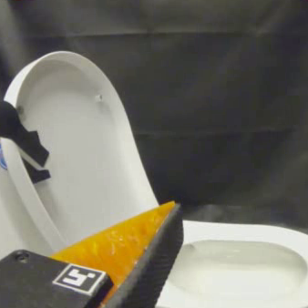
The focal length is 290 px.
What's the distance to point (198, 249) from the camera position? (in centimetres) 57.5cm.
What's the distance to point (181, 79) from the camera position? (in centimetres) 101.6cm.
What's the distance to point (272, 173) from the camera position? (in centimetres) 108.1cm.
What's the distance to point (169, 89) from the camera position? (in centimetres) 104.2cm.
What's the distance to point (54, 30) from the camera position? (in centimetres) 106.3cm.
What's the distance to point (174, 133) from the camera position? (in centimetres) 111.0cm.
